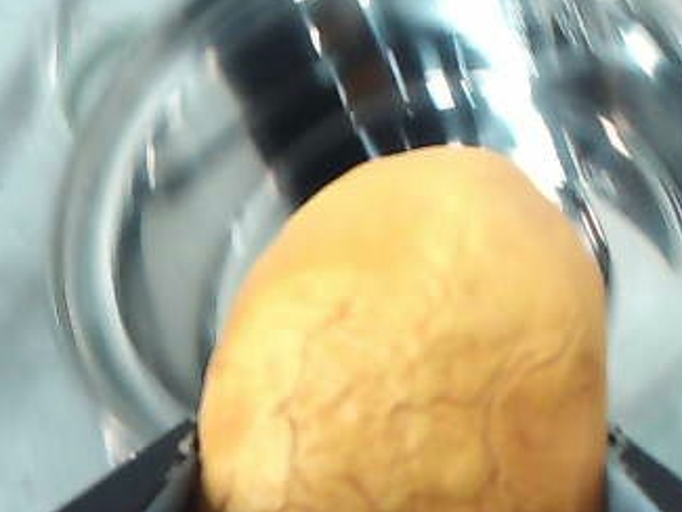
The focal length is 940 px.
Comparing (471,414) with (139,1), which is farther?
(139,1)

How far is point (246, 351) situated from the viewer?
106 millimetres

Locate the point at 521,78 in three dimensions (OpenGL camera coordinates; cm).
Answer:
(7.0, 6.9, -36.3)

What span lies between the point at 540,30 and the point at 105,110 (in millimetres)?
161

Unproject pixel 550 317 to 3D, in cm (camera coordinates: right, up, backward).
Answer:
(2.3, -0.7, -10.4)

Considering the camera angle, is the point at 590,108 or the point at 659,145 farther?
the point at 590,108

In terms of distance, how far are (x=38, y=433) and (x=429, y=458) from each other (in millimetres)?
398

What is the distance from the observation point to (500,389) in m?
0.099

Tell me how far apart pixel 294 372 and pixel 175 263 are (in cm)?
26.4

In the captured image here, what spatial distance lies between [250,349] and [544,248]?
36 mm

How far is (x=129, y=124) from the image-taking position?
0.352 m

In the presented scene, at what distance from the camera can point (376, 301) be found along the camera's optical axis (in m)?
0.102

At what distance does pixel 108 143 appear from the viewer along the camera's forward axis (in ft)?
1.138

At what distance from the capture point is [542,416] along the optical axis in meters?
0.101

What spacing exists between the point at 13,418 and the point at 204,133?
0.190 meters

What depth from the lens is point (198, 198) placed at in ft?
1.213

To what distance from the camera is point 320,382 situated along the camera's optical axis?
0.326 ft

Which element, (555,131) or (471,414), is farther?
(555,131)

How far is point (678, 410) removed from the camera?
0.251m

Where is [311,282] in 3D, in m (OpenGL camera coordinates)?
(-0.003, -0.003, -0.107)

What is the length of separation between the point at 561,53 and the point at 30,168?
13.06 inches

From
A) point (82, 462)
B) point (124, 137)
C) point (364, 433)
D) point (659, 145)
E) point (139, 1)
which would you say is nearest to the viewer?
point (364, 433)

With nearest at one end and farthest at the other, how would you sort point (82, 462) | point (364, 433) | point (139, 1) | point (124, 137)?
point (364, 433)
point (124, 137)
point (82, 462)
point (139, 1)
